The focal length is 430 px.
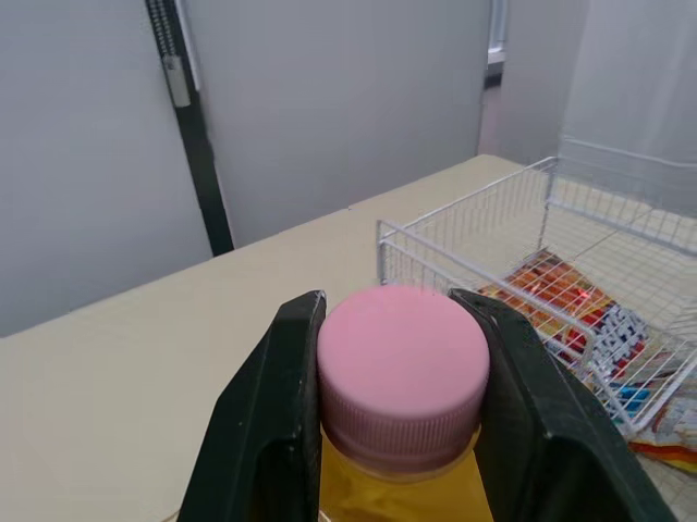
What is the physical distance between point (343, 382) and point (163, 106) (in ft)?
2.50

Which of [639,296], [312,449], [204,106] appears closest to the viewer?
[312,449]

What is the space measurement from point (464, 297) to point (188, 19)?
0.75 metres

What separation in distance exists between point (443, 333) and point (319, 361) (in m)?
0.02

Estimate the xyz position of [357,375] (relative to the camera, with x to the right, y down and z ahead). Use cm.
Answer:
(0.1, 1.9, 7.2)

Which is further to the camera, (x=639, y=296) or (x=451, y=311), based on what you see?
(x=639, y=296)

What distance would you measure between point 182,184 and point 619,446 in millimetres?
826

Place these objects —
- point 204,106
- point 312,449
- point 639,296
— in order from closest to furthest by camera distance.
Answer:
point 312,449 < point 639,296 < point 204,106

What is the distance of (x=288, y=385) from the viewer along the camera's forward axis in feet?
0.21

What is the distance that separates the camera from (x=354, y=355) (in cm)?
7.5

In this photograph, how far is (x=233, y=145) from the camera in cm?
83.3

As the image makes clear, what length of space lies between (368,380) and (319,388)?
0.40 inches

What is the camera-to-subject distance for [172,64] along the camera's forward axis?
2.142 feet

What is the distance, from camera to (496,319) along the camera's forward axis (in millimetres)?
80

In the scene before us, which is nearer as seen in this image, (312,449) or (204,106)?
(312,449)

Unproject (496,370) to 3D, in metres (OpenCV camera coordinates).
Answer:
(0.024, 0.018, 0.072)

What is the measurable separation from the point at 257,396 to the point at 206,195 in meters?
0.82

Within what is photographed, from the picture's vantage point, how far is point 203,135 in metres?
0.77

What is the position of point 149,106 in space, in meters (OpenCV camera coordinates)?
(-0.334, -0.258, 0.693)

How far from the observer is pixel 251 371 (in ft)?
0.23

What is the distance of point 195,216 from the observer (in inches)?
32.58

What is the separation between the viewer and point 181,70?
26.27 inches

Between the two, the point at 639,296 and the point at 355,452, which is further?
the point at 639,296
